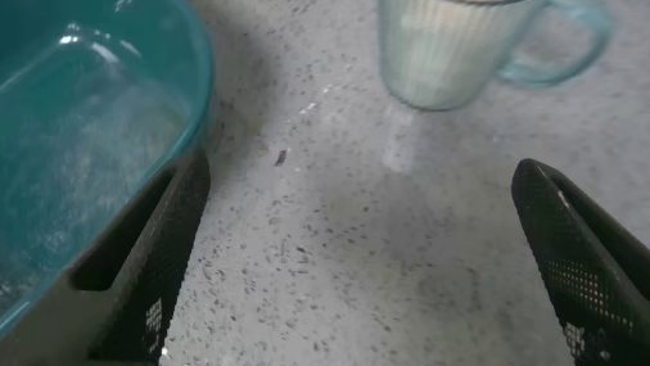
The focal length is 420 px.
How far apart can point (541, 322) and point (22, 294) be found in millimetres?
293

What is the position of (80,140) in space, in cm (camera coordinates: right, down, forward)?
(-15.8, -2.7, 26.7)

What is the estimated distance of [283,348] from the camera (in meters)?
0.23

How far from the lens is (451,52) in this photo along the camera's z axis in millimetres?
191

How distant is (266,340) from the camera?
228mm

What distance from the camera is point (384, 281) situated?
23.3 cm

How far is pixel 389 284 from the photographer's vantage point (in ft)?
0.76

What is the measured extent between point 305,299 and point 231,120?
122mm

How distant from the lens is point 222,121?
26.9 centimetres

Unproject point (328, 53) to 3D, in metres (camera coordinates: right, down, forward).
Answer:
(0.002, -0.086, 0.278)

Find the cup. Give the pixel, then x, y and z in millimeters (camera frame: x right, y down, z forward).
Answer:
[464,22], at (56, -65, 168)

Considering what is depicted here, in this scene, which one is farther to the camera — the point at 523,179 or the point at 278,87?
the point at 278,87

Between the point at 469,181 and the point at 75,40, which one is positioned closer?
the point at 469,181

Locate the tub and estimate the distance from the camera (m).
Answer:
(46,118), 0.271 m

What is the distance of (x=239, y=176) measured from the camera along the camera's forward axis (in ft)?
0.84

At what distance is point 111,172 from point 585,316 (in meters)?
0.26

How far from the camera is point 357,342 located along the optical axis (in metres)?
0.23

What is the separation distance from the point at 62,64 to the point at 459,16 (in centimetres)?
25.6

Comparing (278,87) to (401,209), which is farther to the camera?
(278,87)
